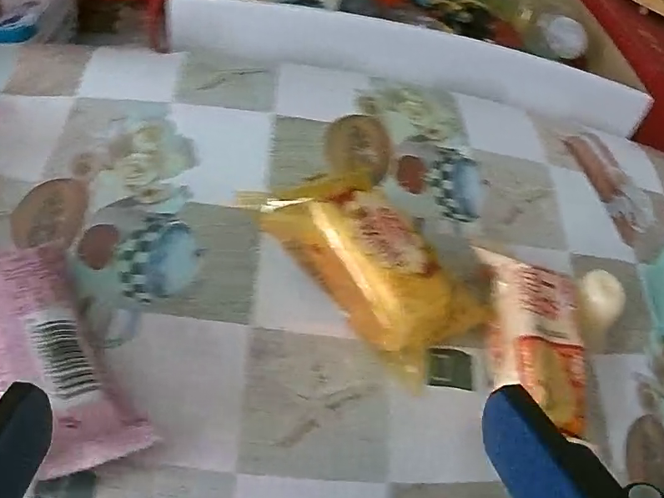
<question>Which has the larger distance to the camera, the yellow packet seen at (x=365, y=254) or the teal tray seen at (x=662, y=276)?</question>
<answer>teal tray</answer>
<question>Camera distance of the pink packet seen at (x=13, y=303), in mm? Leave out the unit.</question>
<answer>179</answer>
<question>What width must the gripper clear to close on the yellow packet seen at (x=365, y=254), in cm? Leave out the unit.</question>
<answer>5</answer>
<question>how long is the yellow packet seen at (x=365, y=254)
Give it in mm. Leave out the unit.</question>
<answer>86</answer>
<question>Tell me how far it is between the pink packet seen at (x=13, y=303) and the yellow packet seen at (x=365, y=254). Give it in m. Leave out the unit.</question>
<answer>0.14</answer>
